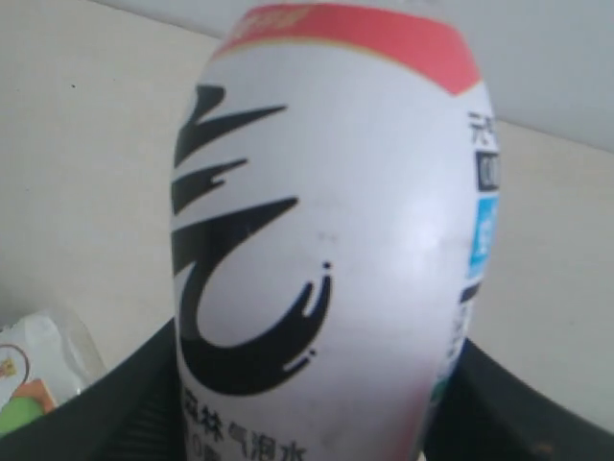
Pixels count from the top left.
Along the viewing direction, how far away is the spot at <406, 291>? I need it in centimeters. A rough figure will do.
7

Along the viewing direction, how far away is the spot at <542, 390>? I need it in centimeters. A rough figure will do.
34

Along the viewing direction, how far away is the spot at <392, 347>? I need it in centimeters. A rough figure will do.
7

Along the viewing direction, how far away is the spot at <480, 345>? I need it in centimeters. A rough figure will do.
34

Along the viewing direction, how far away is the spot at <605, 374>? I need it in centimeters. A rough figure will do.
35

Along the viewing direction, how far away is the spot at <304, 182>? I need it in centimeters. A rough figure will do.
6

